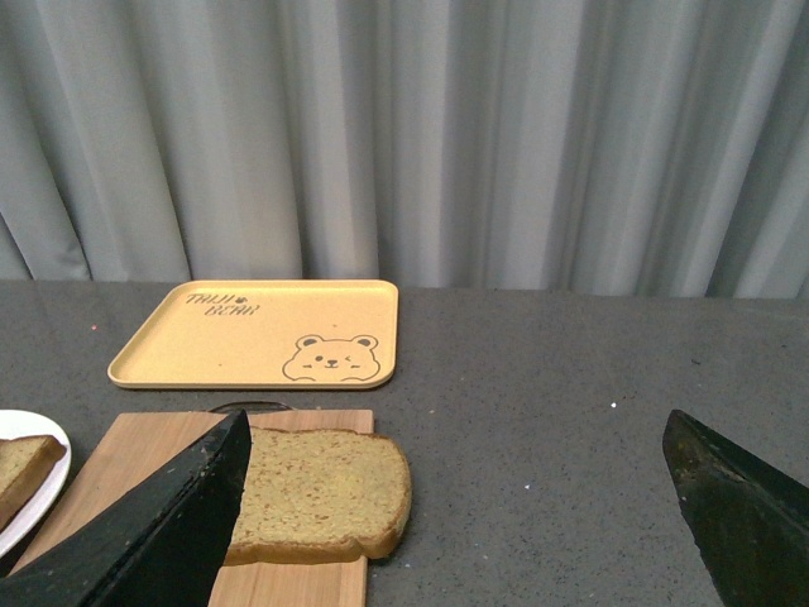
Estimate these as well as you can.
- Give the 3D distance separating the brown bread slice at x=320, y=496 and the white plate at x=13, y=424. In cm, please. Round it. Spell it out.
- thirty centimetres
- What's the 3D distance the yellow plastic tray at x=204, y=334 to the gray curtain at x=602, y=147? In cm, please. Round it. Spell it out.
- fifty-six centimetres
